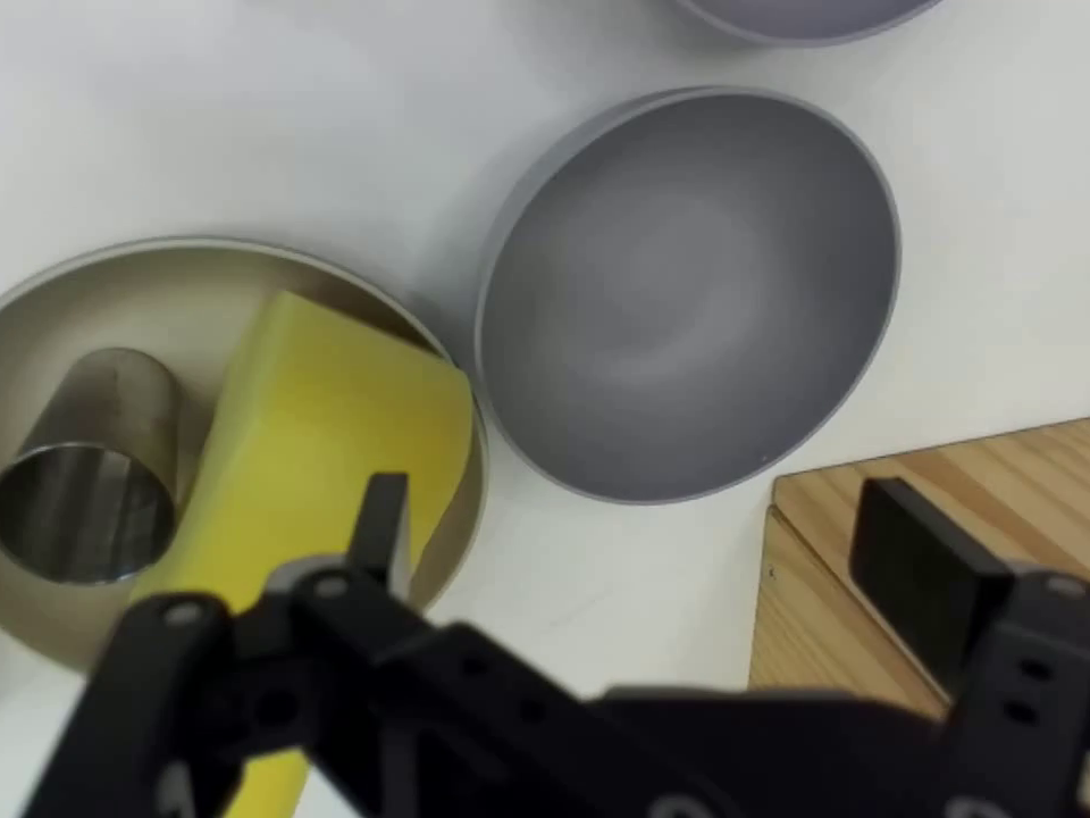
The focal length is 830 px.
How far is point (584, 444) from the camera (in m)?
0.372
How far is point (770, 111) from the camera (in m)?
0.301
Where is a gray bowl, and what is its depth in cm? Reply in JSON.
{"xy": [696, 248], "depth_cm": 37.7}
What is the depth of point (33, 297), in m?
0.297
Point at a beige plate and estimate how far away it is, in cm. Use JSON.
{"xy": [161, 297], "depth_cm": 33.3}
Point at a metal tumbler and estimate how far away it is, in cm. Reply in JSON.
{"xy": [81, 501], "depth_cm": 29.8}
